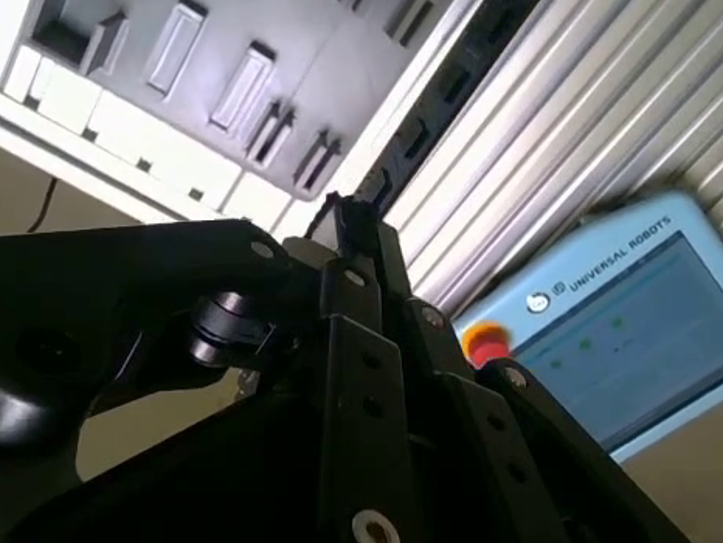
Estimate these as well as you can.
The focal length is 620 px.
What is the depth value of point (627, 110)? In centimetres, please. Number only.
41.5
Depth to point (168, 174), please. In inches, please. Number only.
16.4
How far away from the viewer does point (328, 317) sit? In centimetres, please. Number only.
9.9
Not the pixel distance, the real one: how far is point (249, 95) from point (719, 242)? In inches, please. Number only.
13.3
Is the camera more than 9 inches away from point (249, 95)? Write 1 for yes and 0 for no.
1
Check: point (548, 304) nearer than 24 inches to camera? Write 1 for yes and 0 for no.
1
